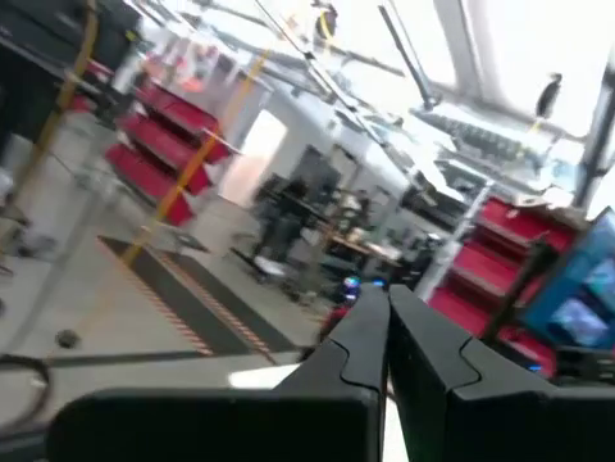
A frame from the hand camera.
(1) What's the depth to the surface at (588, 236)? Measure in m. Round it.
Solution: 1.11 m
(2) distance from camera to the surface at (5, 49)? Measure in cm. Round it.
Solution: 253 cm
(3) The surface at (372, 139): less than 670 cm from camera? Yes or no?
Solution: yes
